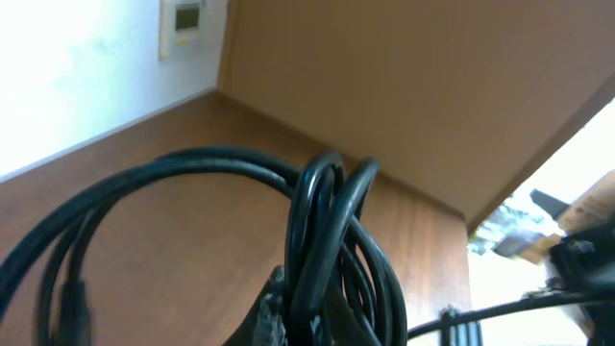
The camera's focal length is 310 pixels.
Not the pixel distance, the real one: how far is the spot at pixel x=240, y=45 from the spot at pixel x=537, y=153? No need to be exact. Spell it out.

seven hundred eighty-eight millimetres

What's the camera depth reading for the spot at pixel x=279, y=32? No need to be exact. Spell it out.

eight hundred millimetres

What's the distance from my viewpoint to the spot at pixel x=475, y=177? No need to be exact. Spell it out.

seven hundred eighty-eight millimetres

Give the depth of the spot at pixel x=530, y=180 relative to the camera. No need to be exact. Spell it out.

seven hundred forty-four millimetres

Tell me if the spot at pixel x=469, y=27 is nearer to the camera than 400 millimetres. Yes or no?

no

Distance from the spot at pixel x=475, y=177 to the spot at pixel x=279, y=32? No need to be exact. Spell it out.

six hundred twenty-three millimetres

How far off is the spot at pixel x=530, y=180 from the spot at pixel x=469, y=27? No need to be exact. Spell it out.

three hundred ninety-one millimetres

